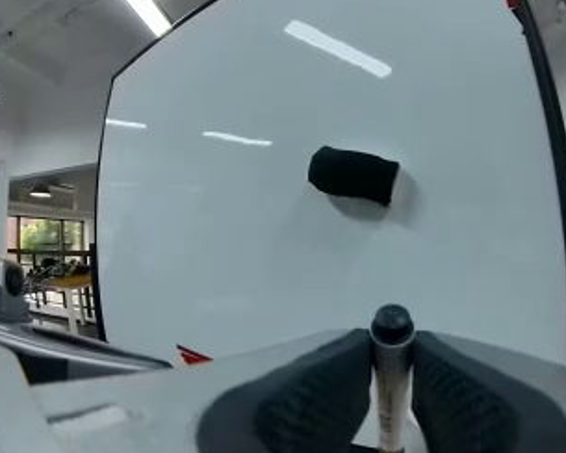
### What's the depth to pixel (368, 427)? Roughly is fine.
36 centimeters.

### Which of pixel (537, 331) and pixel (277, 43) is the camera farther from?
Pixel (277, 43).

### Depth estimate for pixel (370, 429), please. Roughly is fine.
36 centimeters.

